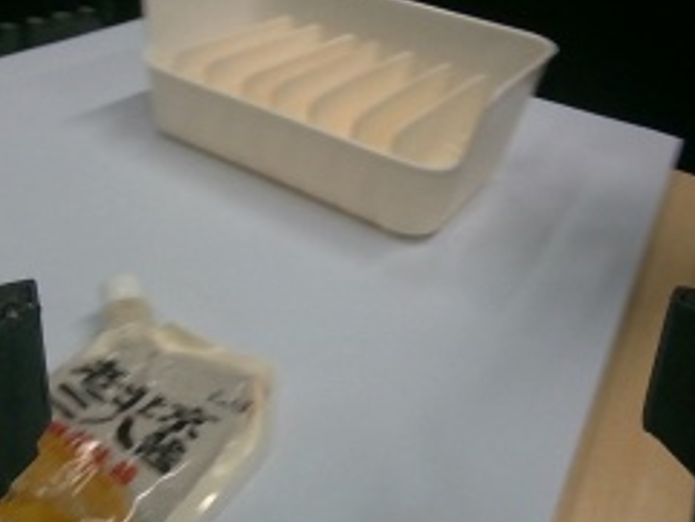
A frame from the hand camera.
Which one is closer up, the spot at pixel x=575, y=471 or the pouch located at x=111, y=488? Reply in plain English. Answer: Of the spot at pixel x=575, y=471 and the pouch located at x=111, y=488, the lower depth value goes to the pouch located at x=111, y=488.
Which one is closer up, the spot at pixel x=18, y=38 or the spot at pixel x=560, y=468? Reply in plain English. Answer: Of the spot at pixel x=18, y=38 and the spot at pixel x=560, y=468, the lower depth value goes to the spot at pixel x=560, y=468.
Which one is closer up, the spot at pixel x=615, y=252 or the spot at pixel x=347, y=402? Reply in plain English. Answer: Of the spot at pixel x=615, y=252 and the spot at pixel x=347, y=402, the lower depth value goes to the spot at pixel x=347, y=402.
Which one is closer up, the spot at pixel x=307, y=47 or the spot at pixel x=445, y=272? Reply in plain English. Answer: Of the spot at pixel x=307, y=47 and the spot at pixel x=445, y=272, the lower depth value goes to the spot at pixel x=445, y=272.
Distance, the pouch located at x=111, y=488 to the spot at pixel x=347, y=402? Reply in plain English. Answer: The pouch located at x=111, y=488 and the spot at pixel x=347, y=402 sit about 10.3 cm from each other.
